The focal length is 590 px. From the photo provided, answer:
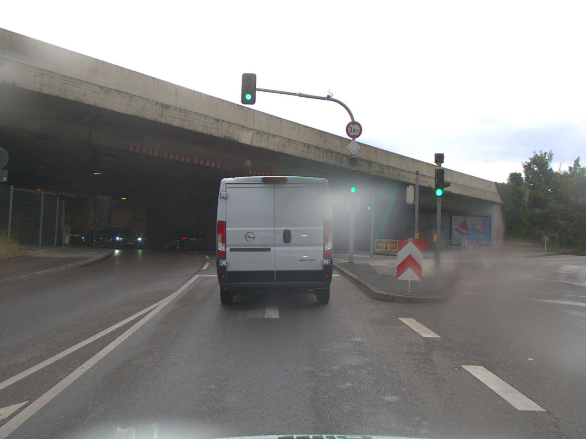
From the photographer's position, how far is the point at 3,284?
13.2m

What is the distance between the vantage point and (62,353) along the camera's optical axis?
262 inches

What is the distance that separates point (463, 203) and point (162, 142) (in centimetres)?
3565

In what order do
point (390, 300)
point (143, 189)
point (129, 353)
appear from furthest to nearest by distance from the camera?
point (143, 189) > point (390, 300) > point (129, 353)

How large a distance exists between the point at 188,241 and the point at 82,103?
18580 mm

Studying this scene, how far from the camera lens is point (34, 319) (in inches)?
354

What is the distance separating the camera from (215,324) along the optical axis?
8.80m

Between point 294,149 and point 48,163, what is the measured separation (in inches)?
556

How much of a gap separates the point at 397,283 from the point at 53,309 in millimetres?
6334

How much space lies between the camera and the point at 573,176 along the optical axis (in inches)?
2932

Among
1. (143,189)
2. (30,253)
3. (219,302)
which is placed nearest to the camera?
(219,302)

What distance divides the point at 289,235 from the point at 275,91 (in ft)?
40.3

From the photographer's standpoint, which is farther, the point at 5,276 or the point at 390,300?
the point at 5,276

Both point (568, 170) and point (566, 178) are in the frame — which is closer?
point (566, 178)

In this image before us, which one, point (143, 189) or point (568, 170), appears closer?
point (143, 189)

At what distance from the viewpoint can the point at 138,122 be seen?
25675 mm

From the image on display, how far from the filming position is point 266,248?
9837 millimetres

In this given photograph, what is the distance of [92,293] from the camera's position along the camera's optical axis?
39.5 ft

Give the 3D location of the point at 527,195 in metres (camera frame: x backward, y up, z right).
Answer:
(-62.28, 2.41, 24.72)

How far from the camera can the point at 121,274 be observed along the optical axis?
54.0 feet

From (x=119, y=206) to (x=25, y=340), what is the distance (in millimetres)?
53187

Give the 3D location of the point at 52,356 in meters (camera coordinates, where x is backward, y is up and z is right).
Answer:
(-6.55, -1.44, -2.66)

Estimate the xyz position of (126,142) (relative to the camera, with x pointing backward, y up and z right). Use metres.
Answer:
(-26.88, 3.33, -7.57)
